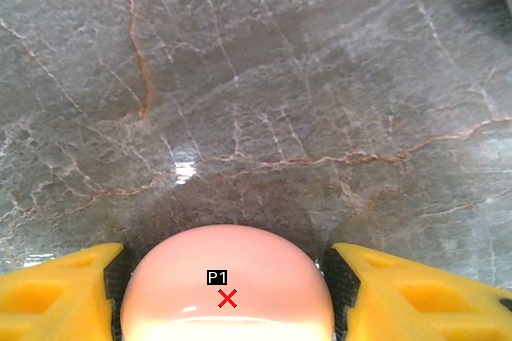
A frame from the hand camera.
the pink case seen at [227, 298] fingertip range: 1.0 inches
